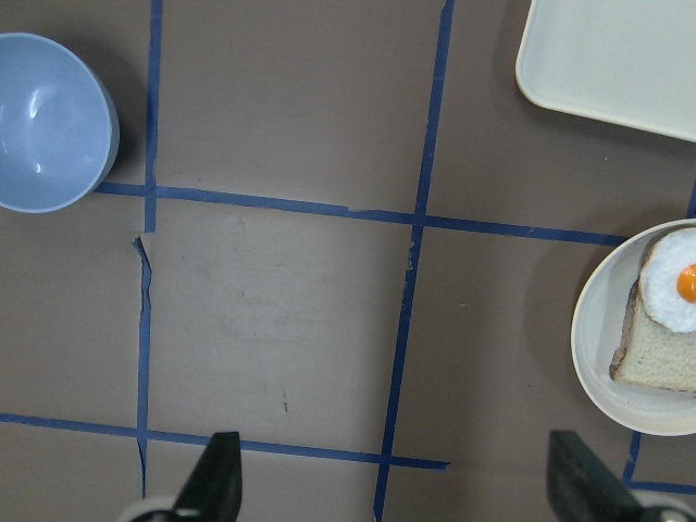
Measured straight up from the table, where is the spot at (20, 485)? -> 0.0 inches
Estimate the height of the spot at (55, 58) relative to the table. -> 1.0 inches
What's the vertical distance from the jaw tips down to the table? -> 12.0 inches
